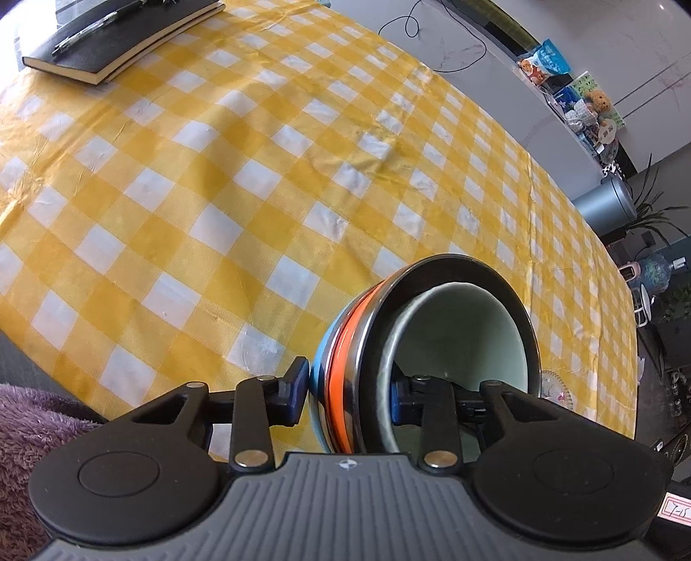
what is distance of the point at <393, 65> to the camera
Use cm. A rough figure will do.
37 cm.
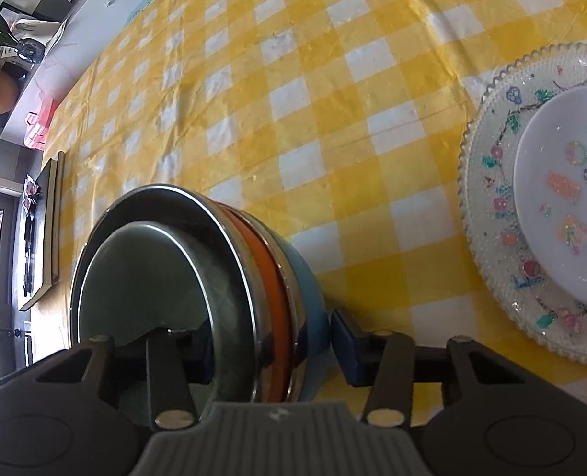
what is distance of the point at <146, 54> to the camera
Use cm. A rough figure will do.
38 cm.
